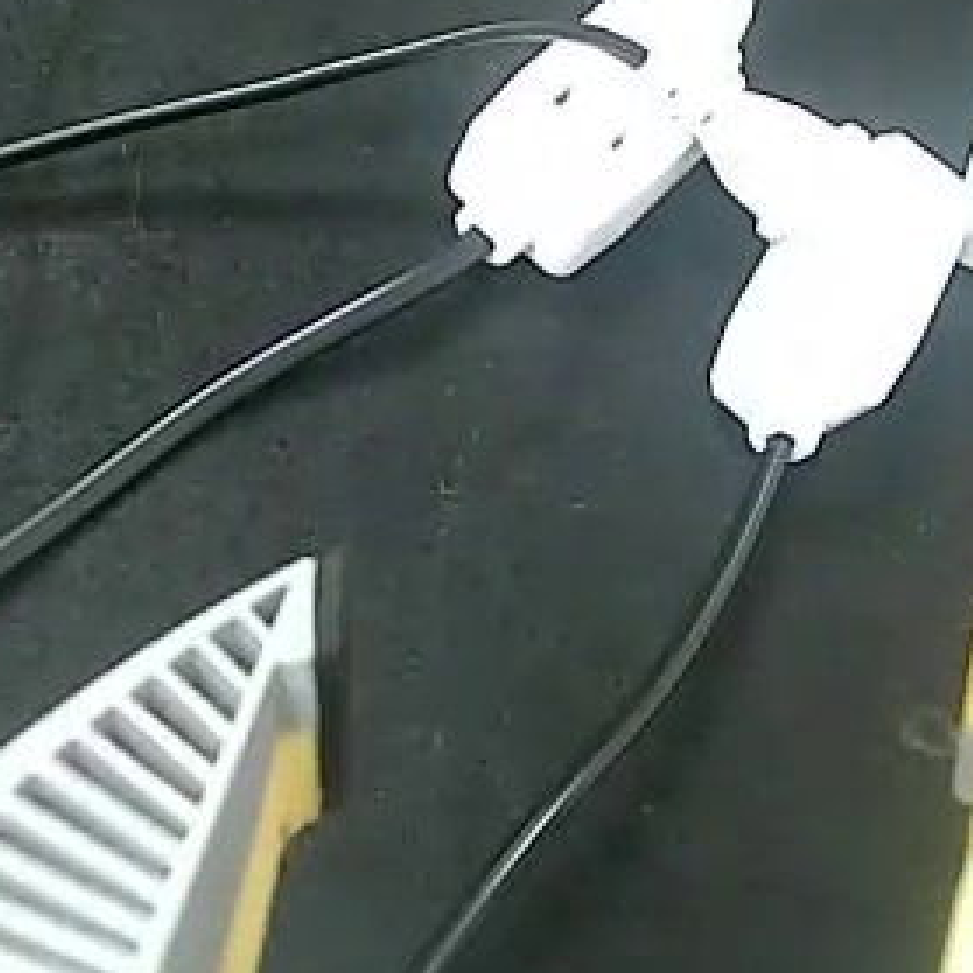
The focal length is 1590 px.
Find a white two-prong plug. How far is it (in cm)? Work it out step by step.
Pixel: (859, 215)
Edges: (831, 124), (843, 421)
Size in pixels = sqrt((843 - 831)^2 + (421 - 124)^2) = 297 px
Physical size: about 4.9 cm
Depth = focal length * physical size / size in pixels = 1590 * 4.9 / 297 = 26.2 cm
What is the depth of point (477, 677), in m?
0.229
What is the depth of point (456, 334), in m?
0.255
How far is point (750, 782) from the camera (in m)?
0.230
